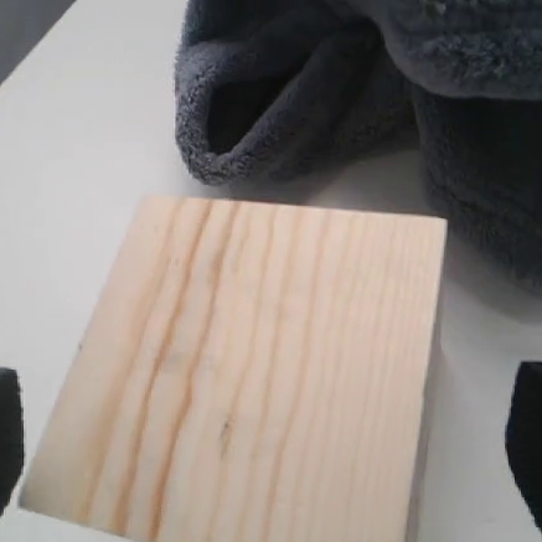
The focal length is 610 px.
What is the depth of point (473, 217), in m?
0.202
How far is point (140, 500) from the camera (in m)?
0.122
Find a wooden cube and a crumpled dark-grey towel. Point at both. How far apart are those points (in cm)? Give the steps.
Wooden cube: pixel (263, 373), depth ≈ 12.8 cm
Crumpled dark-grey towel: pixel (448, 113), depth ≈ 19.7 cm
Difference in the image plane ≈ 9.4 cm
Depth difference = 19.7 - 12.8 = 6.9 cm
Straight-line distance = √(difference in the image plane² + depth difference²) = √(9.4² + 6.9²) = 11.7 cm
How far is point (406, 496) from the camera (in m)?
0.111
